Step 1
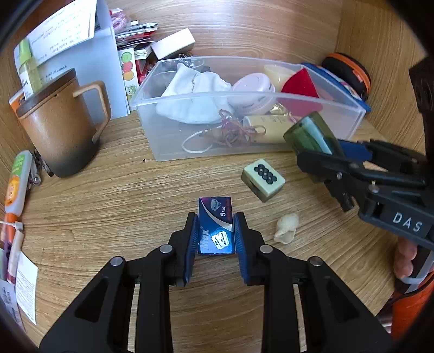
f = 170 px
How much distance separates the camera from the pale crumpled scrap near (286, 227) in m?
0.113 m.
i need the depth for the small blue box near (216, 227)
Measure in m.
0.118 m.
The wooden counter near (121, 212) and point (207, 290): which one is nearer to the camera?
Point (207, 290).
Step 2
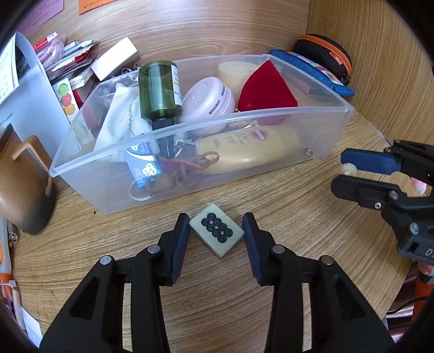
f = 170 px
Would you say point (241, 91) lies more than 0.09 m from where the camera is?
Yes.
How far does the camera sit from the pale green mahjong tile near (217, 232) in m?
0.108 m.
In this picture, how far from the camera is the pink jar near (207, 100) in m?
0.136 m.
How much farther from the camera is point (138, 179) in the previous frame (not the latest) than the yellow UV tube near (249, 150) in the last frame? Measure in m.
0.032 m.
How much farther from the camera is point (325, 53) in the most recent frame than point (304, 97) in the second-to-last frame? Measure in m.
0.099 m.
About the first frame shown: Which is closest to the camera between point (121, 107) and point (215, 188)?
Point (215, 188).
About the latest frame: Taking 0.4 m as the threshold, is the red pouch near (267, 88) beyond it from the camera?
No.
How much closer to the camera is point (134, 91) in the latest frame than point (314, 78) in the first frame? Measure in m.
0.054 m.
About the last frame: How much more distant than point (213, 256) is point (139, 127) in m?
0.036 m.
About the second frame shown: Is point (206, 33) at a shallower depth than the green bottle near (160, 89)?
No.
